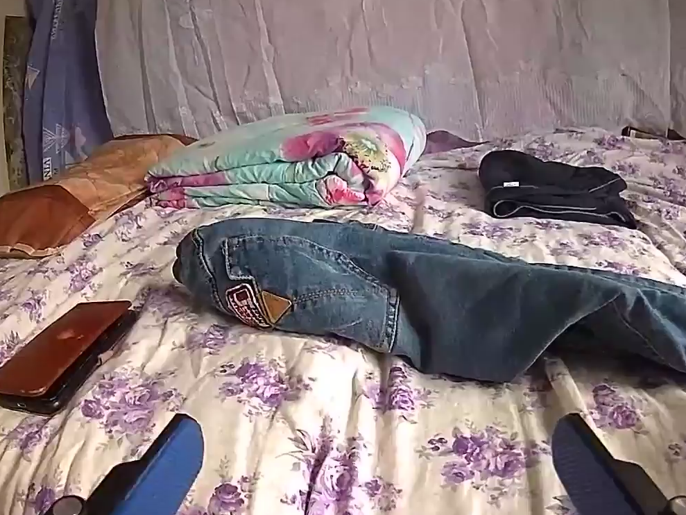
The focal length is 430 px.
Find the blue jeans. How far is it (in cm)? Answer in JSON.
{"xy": [447, 307], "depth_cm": 29.0}
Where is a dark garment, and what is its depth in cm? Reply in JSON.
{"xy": [520, 184], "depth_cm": 67.0}
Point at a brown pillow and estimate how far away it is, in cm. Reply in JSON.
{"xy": [31, 222], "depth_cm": 53.7}
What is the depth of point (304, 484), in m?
0.200
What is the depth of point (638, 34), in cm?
67.5
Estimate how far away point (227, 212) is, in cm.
61.7
